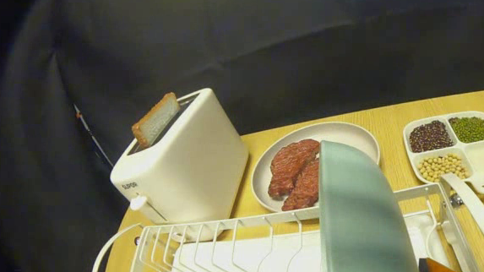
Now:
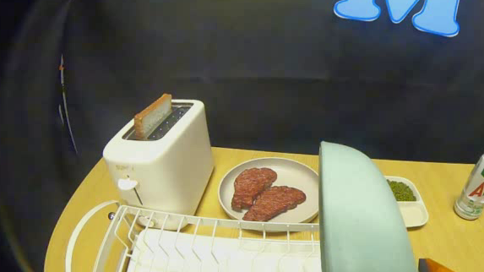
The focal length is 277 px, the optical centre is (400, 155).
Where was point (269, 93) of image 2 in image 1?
[292, 57]
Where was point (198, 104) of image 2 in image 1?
[205, 92]
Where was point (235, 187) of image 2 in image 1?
[272, 172]
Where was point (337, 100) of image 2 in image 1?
[373, 43]
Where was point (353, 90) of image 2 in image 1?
[388, 28]
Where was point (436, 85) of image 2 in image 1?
[482, 3]
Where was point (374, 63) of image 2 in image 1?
out of view
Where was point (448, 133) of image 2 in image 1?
out of view
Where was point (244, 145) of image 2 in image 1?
[280, 122]
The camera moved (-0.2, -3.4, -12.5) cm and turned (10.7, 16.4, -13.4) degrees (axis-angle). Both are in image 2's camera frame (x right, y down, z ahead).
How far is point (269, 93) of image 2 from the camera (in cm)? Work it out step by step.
Match in image 1: (292, 57)
Lens distortion: too large to triangulate
Depth by eye ≈ 61.5 cm
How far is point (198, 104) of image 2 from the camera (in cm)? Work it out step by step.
Match in image 1: (205, 92)
Lens distortion: too large to triangulate
Depth by eye ≈ 40.3 cm
